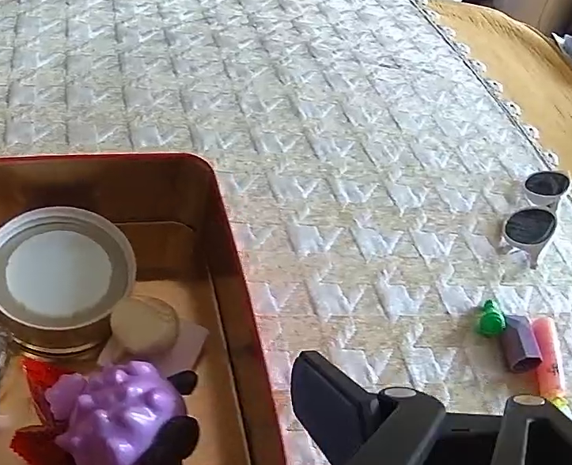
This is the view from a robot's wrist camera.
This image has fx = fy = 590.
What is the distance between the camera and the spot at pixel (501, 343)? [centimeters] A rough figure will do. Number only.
35

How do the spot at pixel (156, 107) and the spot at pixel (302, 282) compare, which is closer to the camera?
spot at pixel (302, 282)

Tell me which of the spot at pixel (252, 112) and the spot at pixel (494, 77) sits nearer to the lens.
spot at pixel (252, 112)

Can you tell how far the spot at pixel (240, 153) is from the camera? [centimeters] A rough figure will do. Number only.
40

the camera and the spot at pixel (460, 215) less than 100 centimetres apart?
yes

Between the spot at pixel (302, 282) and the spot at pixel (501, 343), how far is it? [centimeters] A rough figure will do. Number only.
13

